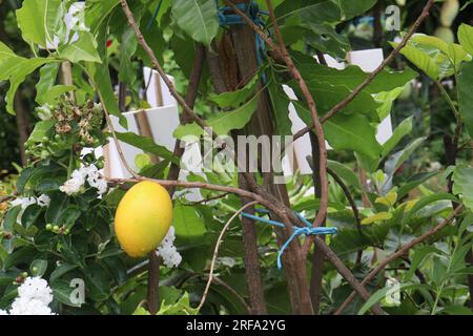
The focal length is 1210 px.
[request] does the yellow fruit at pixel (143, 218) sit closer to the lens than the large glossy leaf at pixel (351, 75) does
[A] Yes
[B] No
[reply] A
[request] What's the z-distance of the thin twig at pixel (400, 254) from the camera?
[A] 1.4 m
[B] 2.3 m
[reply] A
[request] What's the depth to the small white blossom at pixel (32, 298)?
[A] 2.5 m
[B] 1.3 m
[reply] B
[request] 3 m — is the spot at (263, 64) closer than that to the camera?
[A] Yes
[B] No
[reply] A
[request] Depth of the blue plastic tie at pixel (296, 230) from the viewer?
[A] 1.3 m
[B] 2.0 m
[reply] A
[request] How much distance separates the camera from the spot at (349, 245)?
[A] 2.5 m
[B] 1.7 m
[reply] B
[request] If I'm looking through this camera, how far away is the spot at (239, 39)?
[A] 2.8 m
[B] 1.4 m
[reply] B
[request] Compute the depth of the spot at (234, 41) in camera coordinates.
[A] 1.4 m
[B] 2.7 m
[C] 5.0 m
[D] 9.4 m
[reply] A
